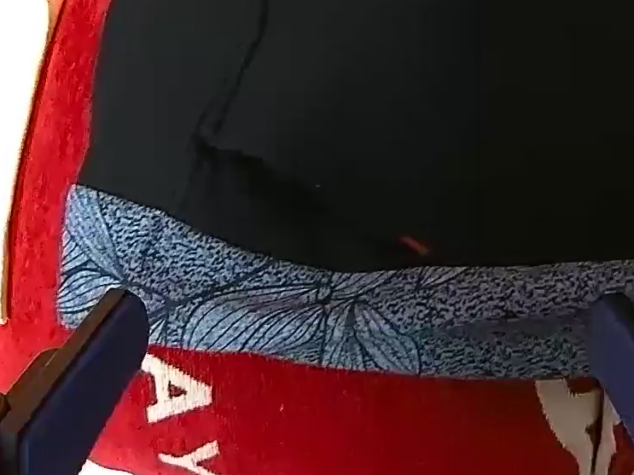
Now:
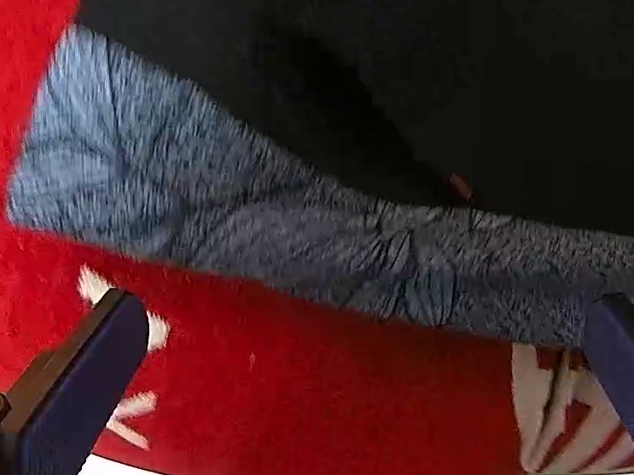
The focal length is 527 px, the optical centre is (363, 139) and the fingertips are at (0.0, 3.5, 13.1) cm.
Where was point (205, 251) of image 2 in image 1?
[188, 335]
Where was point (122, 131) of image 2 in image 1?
[119, 253]
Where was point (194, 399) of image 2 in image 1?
[246, 444]
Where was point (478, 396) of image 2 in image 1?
[512, 425]
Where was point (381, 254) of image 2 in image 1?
[321, 324]
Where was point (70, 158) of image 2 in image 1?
[90, 277]
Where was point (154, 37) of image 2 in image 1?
[127, 179]
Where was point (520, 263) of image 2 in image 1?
[468, 314]
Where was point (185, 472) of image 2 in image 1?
out of view
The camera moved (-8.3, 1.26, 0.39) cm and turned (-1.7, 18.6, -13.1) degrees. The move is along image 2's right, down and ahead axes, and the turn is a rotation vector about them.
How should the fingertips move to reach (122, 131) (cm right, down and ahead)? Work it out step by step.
In image 1: (119, 253)
Lens distortion: too large to triangulate
Depth ≈ 13.6 cm
Right of the camera ≈ -6.7 cm
Down from the camera ≈ -0.2 cm
Offset = (right, down, depth) - fingertips = (-6.7, -0.2, 13.6) - (0.0, 3.5, 13.1) = (-6.7, -3.7, 0.5) cm
Between the fingers? no
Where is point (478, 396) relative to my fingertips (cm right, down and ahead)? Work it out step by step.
In image 1: (512, 425)
Lens distortion: significant, but it mostly cancels in the depth
With the camera's turn undone = (512, 425) rotated by (1.7, -18.6, 13.1) degrees = (274, 406)
Parallax in x = 274 - 478 = -204 px
Pixels from centre = 274 - 363 = -89 px
Depth = (focal length * move right - pixels from centre * move ahead) / parallax = (527 * (-8.3) - (-89) * 0.39) / (-204) = (-4374.1 - (-34.71)) / (-204) = -4339.39 / (-204) = 21.3 cm
Right of the camera ≈ 5.1 cm
Down from the camera ≈ 11.6 cm
Offset = (right, down, depth) - fingertips = (5.1, 11.6, 21.3) - (0.0, 3.5, 13.1) = (5.1, 8.1, 8.2) cm
Between the fingers? no
